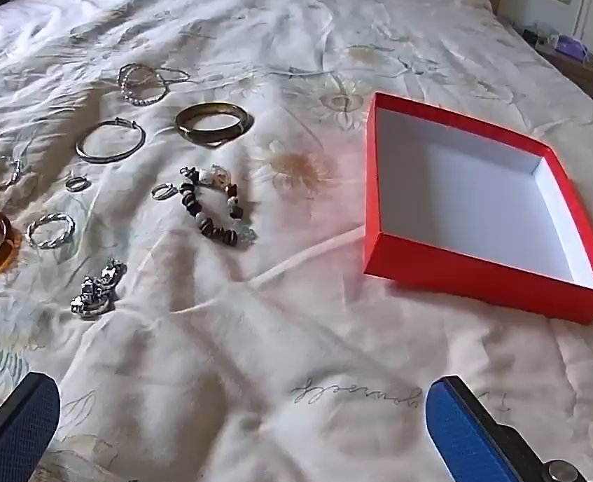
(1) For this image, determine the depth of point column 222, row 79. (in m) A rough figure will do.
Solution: about 0.50 metres
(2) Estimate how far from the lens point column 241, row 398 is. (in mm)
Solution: about 223 millimetres
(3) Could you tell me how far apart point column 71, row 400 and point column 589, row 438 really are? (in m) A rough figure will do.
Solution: about 0.31 metres
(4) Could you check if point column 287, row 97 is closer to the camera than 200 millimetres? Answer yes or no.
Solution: no
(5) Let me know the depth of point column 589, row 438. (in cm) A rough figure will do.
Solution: about 20 centimetres
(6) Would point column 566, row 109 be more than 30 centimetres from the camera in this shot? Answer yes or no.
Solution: yes
